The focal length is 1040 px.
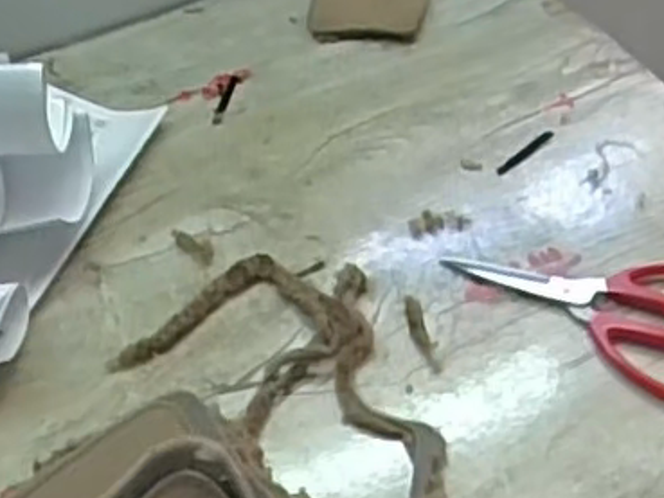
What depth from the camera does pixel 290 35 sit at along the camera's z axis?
832 mm

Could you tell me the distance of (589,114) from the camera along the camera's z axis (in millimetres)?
736

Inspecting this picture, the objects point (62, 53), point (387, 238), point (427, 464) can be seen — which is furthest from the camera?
point (62, 53)

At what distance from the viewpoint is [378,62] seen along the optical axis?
796 mm

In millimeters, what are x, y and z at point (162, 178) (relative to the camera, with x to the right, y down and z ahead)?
(-117, -48, 723)

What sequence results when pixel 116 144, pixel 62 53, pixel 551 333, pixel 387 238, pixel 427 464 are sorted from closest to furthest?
pixel 427 464 → pixel 551 333 → pixel 387 238 → pixel 116 144 → pixel 62 53

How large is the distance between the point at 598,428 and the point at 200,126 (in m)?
0.365

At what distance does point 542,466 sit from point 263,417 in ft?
0.495

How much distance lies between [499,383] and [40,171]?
33.1 centimetres

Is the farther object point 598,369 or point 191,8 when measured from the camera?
point 191,8

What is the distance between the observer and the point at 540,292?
0.619m

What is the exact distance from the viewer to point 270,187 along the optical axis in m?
0.709

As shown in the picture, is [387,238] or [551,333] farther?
[387,238]

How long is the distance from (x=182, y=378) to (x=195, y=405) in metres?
0.098

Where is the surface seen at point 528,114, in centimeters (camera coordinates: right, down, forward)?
(13.8, -9.5, 74.0)

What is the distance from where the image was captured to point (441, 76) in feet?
2.567

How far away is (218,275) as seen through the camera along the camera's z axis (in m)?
0.645

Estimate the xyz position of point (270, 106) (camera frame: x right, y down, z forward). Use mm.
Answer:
(-45, -104, 769)

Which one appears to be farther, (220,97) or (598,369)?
(220,97)

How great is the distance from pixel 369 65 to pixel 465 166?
0.433ft

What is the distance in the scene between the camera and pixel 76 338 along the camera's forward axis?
62.2 cm

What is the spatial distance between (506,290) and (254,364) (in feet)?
0.512

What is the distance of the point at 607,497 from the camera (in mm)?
521
